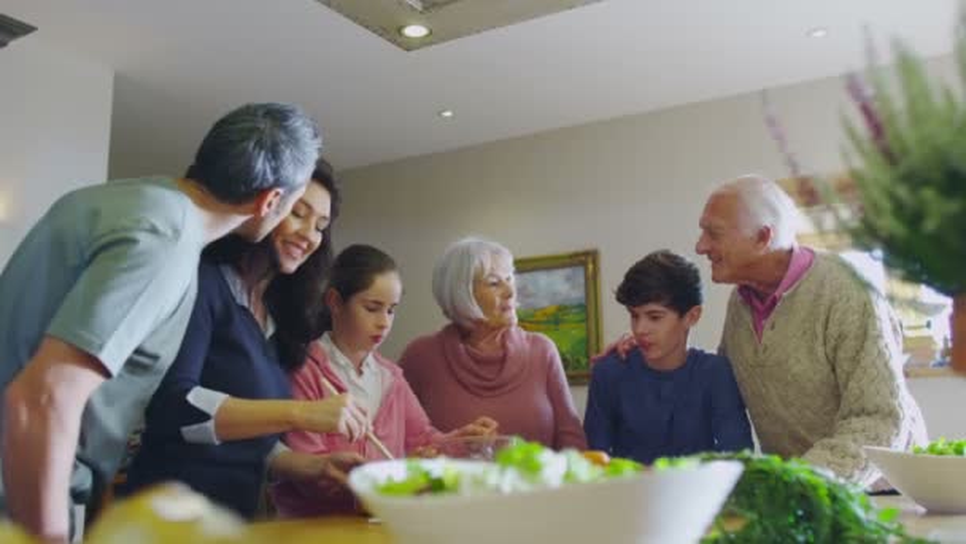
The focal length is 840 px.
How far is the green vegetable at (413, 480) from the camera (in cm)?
58.4
